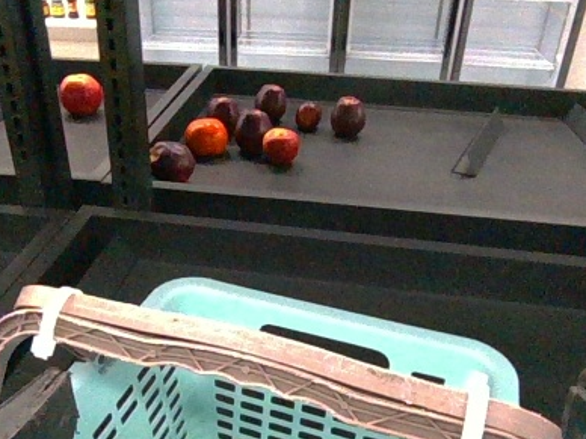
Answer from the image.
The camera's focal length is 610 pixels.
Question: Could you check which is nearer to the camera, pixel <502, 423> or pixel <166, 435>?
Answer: Measured from the camera, the closer of pixel <502, 423> and pixel <166, 435> is pixel <502, 423>.

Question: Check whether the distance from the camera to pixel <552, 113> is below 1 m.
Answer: nope

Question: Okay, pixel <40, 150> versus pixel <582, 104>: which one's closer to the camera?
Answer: Of pixel <40, 150> and pixel <582, 104>, nearest the camera position is pixel <40, 150>.

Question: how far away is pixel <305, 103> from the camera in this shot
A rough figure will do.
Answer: The image puts pixel <305, 103> at a depth of 1.5 m.

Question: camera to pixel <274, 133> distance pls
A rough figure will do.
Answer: In this image, the depth of pixel <274, 133> is roughly 1.3 m.

